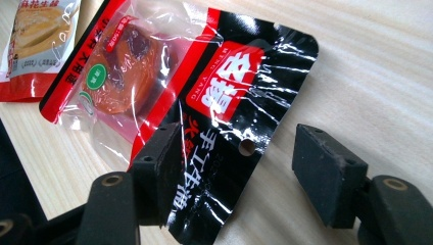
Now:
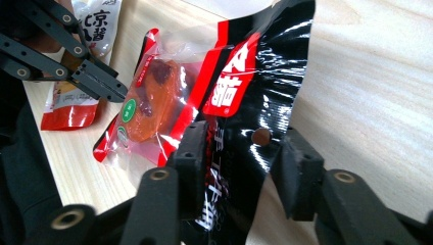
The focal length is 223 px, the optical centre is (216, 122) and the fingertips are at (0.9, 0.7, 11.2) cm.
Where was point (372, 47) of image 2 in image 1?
[366, 11]
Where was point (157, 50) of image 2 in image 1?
[132, 11]
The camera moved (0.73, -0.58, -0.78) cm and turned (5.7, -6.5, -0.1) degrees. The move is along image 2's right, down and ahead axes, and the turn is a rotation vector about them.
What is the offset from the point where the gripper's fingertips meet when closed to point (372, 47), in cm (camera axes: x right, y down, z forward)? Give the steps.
In image 1: (366, 11)
Lens distortion: small
With the camera's turn undone = (366, 11) rotated by (-5.7, 6.5, 0.1) degrees = (398, 30)
Parallax in x = 398 - 372 = 26 px
Pixels from centre = 398 - 216 = 182 px
Depth = (focal length × move right - pixels from centre × move ahead) / parallax = (223 × 0.73 - 182 × (-0.78)) / 26 = (162.79 - (-141.96)) / 26 = 304.75 / 26 = 11.7 cm
Right of the camera = (x - centre x) × depth / focal length = (372 - 216) × 11.7 / 223 = 8.2 cm
Down from the camera = (y - centre y) × depth / focal length = (47 - 122) × 11.7 / 223 = -3.9 cm
Offset = (right, down, depth) - fingertips = (8.2, -3.9, 11.7) - (0.9, 0.7, 11.2) = (7.3, -4.6, 0.5) cm
Would closing now pinch that exact spot? no
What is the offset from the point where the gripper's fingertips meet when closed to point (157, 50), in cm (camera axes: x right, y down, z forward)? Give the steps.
In image 1: (132, 11)
Lens distortion: small, but the parallax is too slight for a reliable depth
Depth by eye ≈ 16.1 cm
Right of the camera = (x - centre x) × depth / focal length = (157 - 216) × 16.1 / 223 = -4.3 cm
Down from the camera = (y - centre y) × depth / focal length = (50 - 122) × 16.1 / 223 = -5.2 cm
Offset = (right, down, depth) - fingertips = (-4.3, -5.2, 16.1) - (0.9, 0.7, 11.2) = (-5.2, -5.9, 4.9) cm
Would closing now pinch that exact spot? no
